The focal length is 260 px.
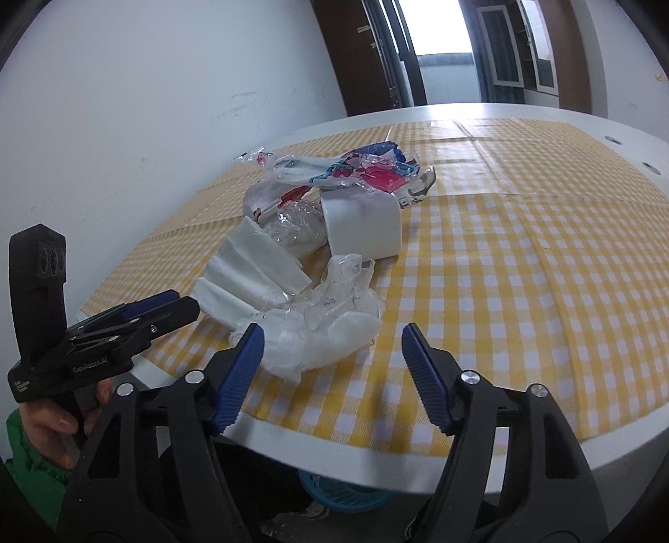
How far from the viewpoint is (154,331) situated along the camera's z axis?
5.25 inches

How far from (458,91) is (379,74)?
1.61m

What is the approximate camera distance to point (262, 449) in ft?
0.39

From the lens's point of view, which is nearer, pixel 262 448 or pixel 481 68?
pixel 262 448

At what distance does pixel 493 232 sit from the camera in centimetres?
20.6

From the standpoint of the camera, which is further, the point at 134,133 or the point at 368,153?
the point at 134,133

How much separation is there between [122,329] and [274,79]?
1513 mm

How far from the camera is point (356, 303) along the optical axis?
13.4 centimetres

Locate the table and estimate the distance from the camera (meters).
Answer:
(502, 113), 0.595 meters

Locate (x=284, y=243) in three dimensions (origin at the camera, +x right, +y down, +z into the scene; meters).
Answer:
(-0.038, -0.017, 0.202)

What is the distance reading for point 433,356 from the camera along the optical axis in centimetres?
8.9

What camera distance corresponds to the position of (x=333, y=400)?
0.14m

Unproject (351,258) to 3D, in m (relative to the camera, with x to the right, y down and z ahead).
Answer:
(0.011, -0.003, 0.150)

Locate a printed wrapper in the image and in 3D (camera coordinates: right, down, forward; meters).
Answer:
[376,171], at (0.032, -0.068, 0.177)

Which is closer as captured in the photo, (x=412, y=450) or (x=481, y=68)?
(x=412, y=450)

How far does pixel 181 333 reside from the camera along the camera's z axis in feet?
0.72

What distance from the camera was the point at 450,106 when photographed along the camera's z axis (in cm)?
80.4

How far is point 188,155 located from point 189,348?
806 mm

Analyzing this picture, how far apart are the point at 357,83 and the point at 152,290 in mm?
2413
